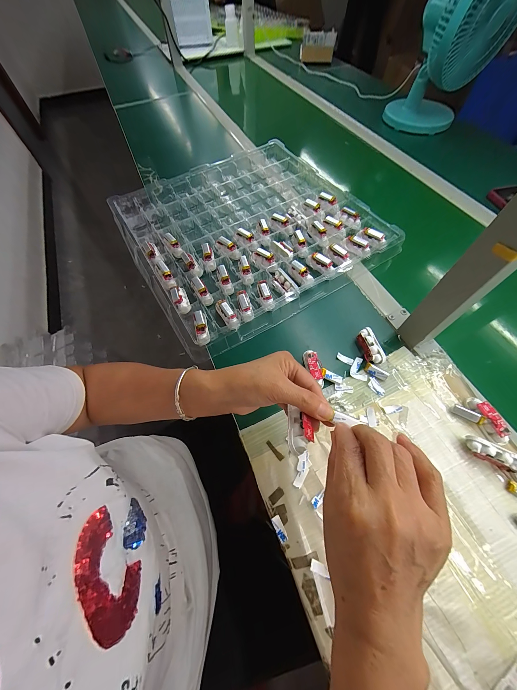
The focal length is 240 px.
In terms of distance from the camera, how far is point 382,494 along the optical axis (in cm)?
15.9

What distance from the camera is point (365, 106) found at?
882 mm

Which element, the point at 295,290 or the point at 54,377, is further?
the point at 295,290

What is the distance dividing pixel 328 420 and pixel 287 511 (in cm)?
13.9

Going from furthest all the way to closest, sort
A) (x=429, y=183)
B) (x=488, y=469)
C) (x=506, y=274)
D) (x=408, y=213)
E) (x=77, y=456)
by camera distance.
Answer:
(x=408, y=213), (x=429, y=183), (x=488, y=469), (x=506, y=274), (x=77, y=456)

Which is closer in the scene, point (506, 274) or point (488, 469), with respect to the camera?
point (506, 274)

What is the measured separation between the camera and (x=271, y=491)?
300 millimetres

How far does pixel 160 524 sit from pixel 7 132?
2738 mm

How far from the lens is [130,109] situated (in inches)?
33.86

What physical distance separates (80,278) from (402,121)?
1.709m

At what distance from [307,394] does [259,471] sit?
0.147 meters

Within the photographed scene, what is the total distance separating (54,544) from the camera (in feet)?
0.609

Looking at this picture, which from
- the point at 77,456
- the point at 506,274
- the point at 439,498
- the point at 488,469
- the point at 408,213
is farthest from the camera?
the point at 408,213

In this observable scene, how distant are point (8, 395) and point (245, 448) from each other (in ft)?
0.833

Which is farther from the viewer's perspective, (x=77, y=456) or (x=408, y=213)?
(x=408, y=213)

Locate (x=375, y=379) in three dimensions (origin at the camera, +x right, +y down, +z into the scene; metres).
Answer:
(0.177, 0.051, 0.363)

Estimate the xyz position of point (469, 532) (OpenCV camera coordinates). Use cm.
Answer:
(24.0, 21.4, 27.4)

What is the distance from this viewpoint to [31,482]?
0.615ft

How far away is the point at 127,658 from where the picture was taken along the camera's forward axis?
0.186 m

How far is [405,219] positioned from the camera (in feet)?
3.224

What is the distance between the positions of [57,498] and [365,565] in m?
0.243

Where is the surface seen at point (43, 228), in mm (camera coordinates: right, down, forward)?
(-1324, -718, 1477)

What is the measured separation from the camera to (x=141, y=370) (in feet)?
1.001
